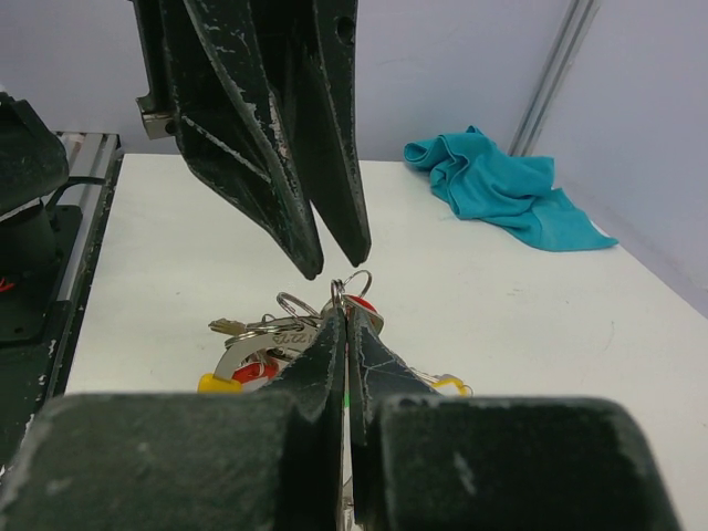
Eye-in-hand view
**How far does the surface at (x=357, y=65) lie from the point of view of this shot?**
66.4 cm

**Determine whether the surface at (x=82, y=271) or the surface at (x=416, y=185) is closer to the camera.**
the surface at (x=82, y=271)

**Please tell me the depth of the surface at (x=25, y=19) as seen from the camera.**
52.3 cm

